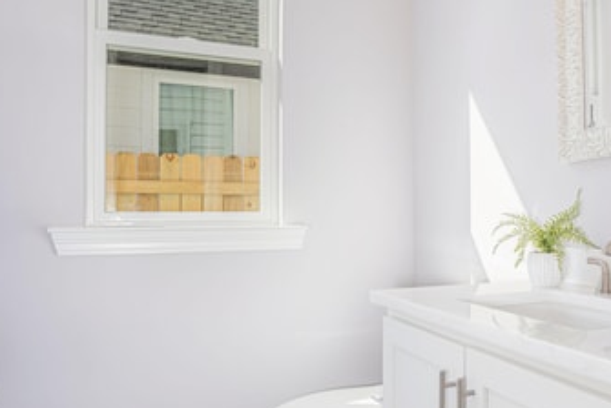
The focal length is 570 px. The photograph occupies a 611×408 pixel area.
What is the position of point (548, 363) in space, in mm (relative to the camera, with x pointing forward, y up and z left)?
(830, -247, -373)

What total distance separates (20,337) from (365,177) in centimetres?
135

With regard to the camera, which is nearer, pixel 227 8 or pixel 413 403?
pixel 413 403

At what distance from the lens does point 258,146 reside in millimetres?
2391

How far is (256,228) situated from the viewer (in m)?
2.29

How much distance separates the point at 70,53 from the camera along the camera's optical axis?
7.09 feet

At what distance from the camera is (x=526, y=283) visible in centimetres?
154

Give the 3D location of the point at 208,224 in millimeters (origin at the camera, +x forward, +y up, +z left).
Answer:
(2302, -81, 352)

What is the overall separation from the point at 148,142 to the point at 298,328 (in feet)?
3.01

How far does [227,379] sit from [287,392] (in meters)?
0.24

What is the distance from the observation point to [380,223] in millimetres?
2452

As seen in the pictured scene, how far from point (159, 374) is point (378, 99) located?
138 centimetres

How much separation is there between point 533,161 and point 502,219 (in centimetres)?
24

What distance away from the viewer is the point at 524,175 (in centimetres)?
174

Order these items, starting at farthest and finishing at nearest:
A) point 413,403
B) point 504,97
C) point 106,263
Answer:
point 106,263
point 504,97
point 413,403

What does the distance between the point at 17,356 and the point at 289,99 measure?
130cm

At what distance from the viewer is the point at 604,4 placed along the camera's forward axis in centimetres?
143

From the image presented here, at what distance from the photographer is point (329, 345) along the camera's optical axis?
239 cm

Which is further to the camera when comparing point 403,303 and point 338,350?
point 338,350

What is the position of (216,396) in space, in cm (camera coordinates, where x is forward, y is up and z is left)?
(227, -73, 32)

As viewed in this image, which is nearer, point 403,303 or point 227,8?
point 403,303

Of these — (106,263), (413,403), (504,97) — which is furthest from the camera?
(106,263)

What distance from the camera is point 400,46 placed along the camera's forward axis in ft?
8.20
